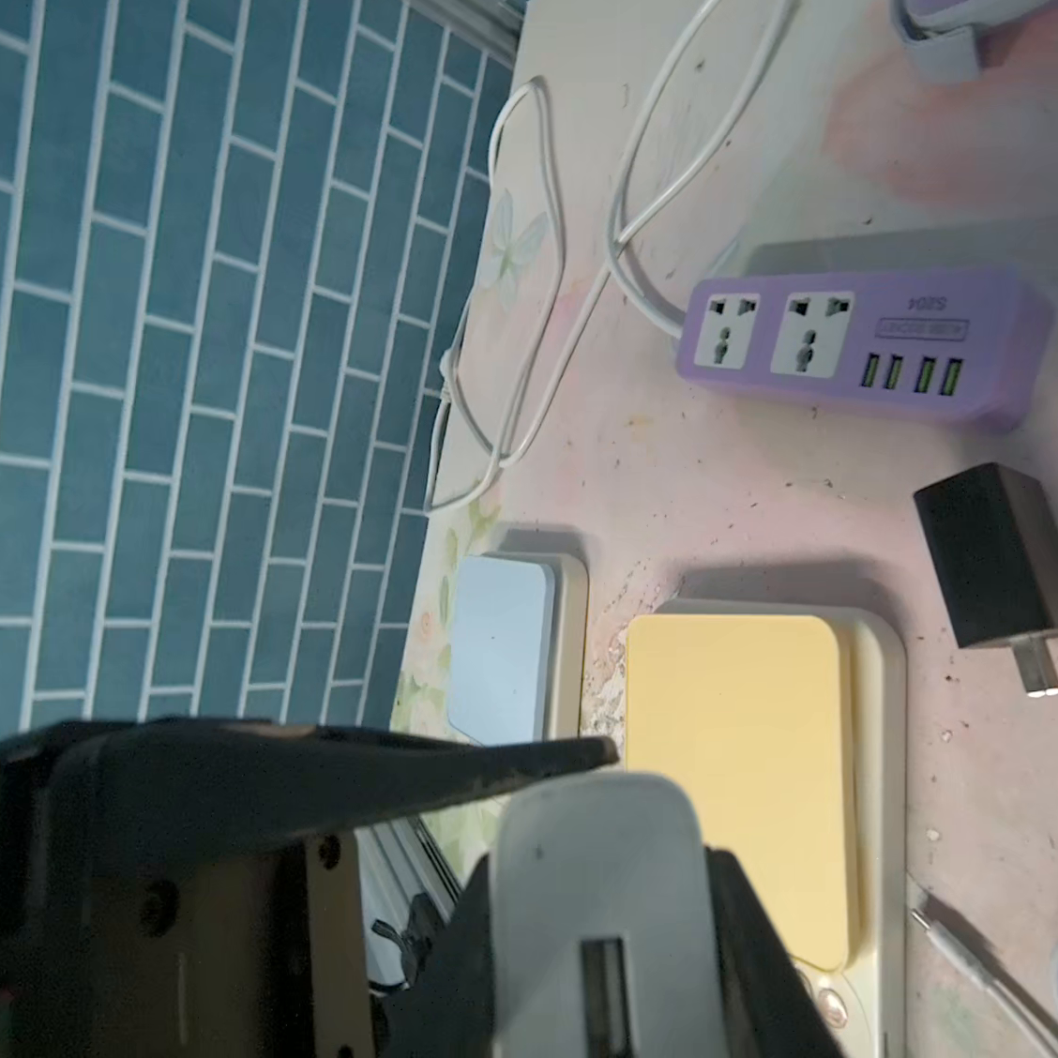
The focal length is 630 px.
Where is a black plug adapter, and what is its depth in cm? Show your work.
Position in the image: (1008, 582)
Opposite edges: (965, 471), (1047, 694)
Size in the image = √((1047 − 965)² + (694 − 471)²) = 238 px
Real size ≈ 7.5 cm
Distance = focal length × real size / size in the image = 630 × 7.5 / 238 = 19.9 cm
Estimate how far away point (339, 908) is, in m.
0.117
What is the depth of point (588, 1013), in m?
0.073
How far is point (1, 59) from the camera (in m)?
0.456
